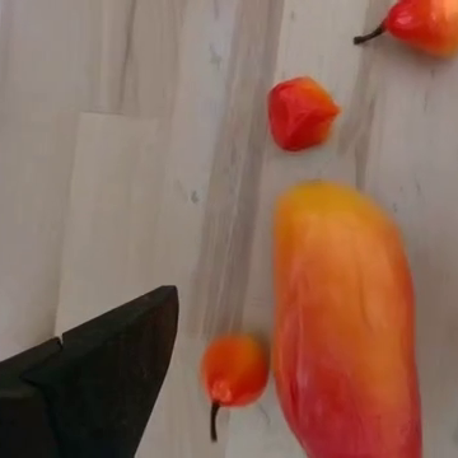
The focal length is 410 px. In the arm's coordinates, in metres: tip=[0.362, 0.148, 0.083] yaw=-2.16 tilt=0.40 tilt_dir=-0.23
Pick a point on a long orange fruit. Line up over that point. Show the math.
Long orange fruit: pixel (346, 323)
Where the gripper would land: (333, 288)
Gap right in the image ≈ 0.004 m
Gap up in the image ≈ -0.012 m
Image right, in the arm's axes = (cos(yaw), sin(yaw)) = (cos(-2.16), sin(-2.16)) = (-0.556, -0.831)
Image up, in the arm's axes = (-sin(yaw), cos(yaw)) = (0.831, -0.556)
Move = gap right · image right + gap up · image up = 0.004 · (-0.556, -0.831) + (-0.012) · (0.831, -0.556) = (-0.012, 0.003) m
New position = tip + move = (0.362, 0.148) + (-0.012, 0.003) = (0.350, 0.151) m
Length of the move = √((-0.012)² + 0.003²) = 0.012 m
Lined up before the move (within 0.02 m)? 0.012 < 0.02, so yes
